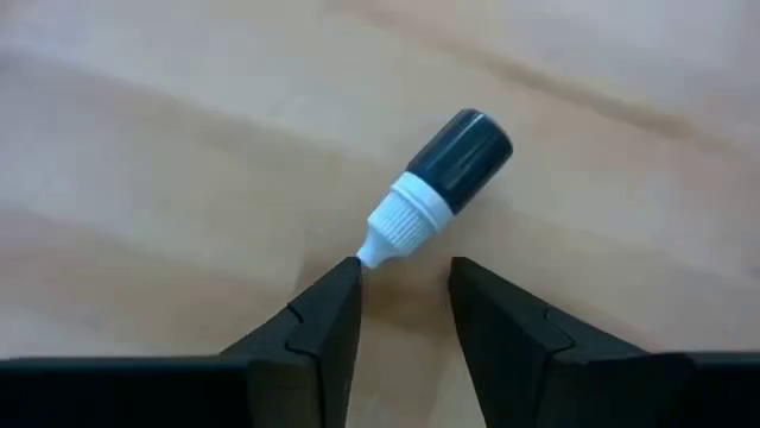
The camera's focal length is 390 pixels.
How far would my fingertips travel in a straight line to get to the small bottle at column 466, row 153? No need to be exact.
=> about 0.04 m
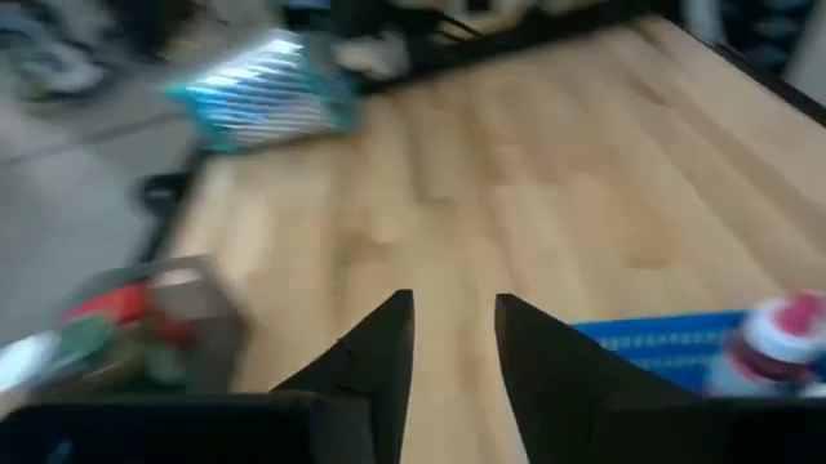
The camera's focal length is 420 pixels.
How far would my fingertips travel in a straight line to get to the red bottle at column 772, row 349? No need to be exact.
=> about 0.19 m
